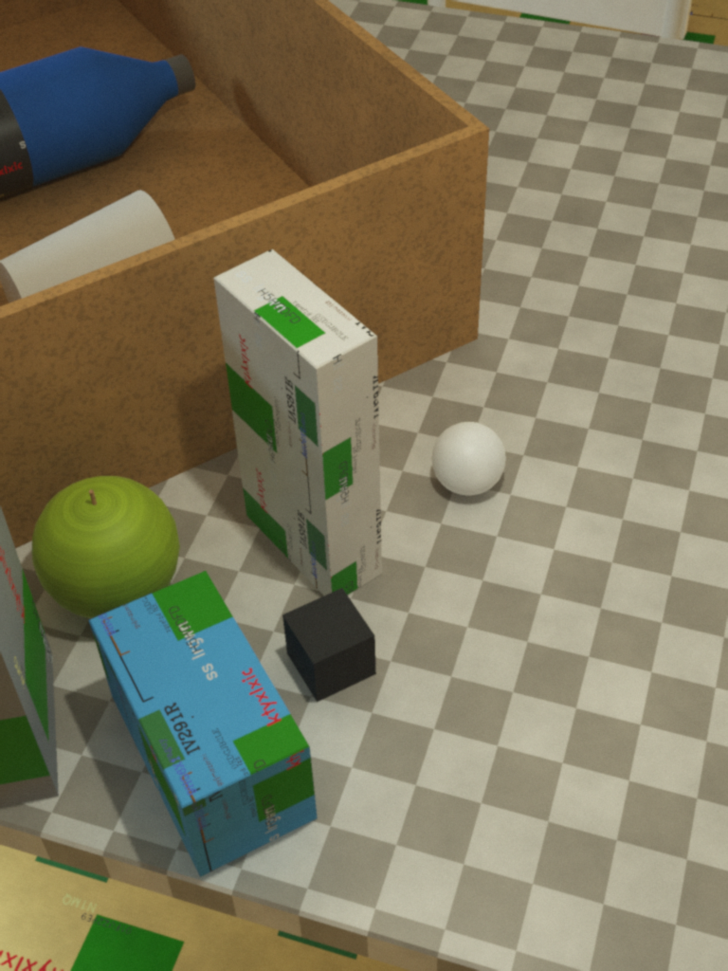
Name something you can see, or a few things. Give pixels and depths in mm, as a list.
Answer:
- bottle (79, 111): 999 mm
- box (206, 722): 631 mm

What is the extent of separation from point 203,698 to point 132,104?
1.858 feet

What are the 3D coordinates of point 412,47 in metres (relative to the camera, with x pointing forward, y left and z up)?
(1.182, -0.044, 0.396)

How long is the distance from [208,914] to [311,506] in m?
1.057

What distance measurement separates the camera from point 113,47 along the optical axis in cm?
118.9

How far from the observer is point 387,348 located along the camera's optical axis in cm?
87.2

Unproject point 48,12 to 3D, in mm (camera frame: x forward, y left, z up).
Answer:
(1230, 297, 445)

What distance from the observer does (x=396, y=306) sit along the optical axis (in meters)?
0.850

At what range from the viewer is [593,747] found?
70.0 cm

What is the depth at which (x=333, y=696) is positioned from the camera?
725 mm

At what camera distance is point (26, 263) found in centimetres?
87.1

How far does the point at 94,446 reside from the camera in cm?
78.2

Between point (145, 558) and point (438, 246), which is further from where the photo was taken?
point (438, 246)

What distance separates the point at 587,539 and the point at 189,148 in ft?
1.657

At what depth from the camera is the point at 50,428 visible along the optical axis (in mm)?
754

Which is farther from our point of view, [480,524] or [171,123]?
[171,123]

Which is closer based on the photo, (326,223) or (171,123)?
(326,223)

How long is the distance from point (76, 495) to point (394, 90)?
1.129 ft
